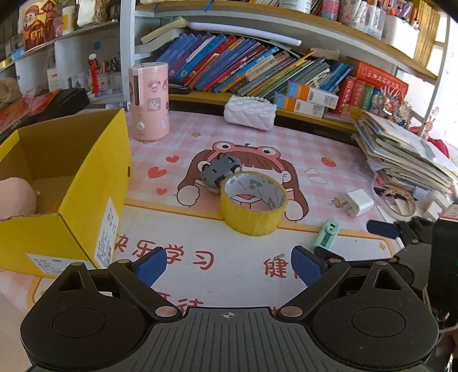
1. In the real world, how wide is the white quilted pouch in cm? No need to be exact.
13 centimeters.
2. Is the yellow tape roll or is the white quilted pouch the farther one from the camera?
The white quilted pouch.
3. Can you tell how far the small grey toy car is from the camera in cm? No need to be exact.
31 centimeters.
